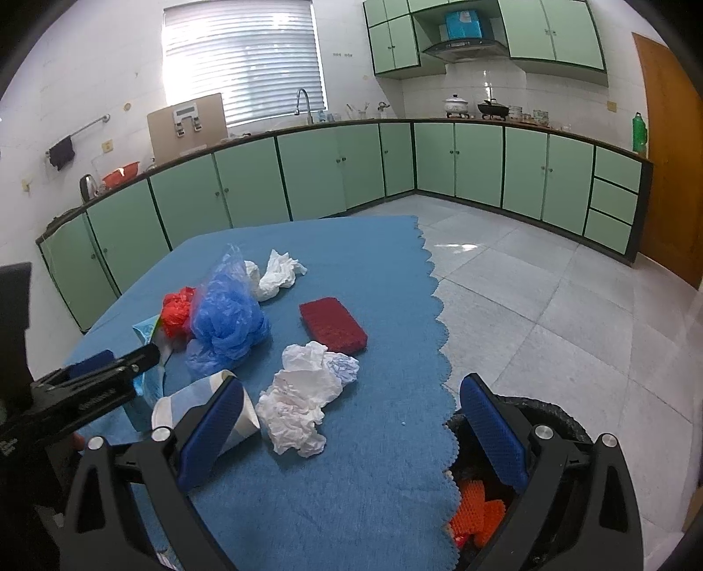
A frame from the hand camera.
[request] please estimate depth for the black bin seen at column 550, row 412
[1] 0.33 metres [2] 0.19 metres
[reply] 1
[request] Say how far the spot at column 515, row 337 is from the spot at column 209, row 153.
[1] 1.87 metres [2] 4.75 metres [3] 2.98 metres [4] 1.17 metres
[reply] 1
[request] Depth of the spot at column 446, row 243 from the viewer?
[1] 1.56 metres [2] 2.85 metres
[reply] 1
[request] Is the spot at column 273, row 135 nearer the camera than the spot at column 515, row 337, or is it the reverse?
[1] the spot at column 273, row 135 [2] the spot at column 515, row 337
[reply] 2
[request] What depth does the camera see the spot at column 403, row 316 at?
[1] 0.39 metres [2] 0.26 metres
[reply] 2
